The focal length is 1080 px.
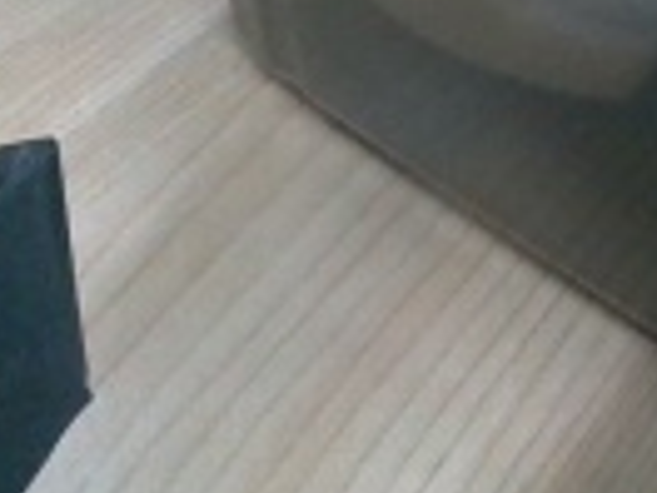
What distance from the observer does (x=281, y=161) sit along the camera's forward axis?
0.200 m

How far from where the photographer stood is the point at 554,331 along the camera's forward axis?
7.18 inches

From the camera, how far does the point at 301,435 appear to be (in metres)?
0.173

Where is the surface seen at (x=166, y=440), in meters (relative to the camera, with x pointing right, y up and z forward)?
(-0.023, -0.029, 0.174)

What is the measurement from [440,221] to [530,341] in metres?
0.028

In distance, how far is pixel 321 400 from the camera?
176mm

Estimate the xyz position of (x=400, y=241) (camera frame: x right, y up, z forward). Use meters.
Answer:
(0.013, 0.001, 0.192)

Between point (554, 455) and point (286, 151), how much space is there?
73 millimetres

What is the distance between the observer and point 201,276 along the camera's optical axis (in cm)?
18.8

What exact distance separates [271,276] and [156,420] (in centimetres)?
3.0

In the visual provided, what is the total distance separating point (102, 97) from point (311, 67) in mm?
42

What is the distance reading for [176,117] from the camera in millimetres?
205

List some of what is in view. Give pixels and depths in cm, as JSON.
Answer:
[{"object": "bin wall", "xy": [644, 52], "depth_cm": 13.1}]

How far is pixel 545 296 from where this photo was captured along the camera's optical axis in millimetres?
186

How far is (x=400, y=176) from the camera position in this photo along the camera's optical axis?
0.199 meters
